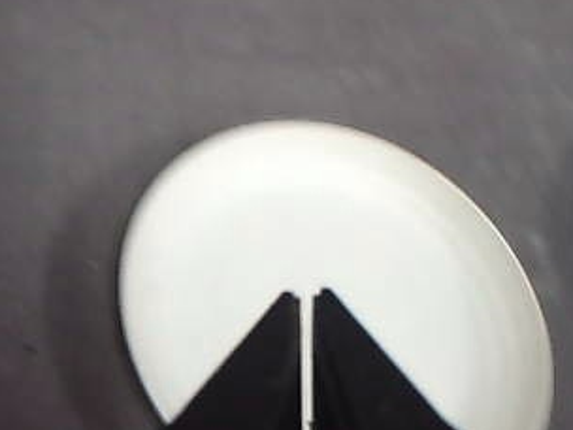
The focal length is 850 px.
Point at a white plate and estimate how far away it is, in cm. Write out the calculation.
Location: (270, 208)
Opposite edges: (122, 251), (541, 319)
Apparent size = sqrt((541 - 122)^2 + (319 - 251)^2) = 424 px
Real size ≈ 20.4 cm
Depth = focal length * real size / apparent size = 850 * 20.4 / 424 = 40.9 cm
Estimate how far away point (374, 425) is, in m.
0.084
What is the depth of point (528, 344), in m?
0.410
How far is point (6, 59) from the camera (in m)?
0.438
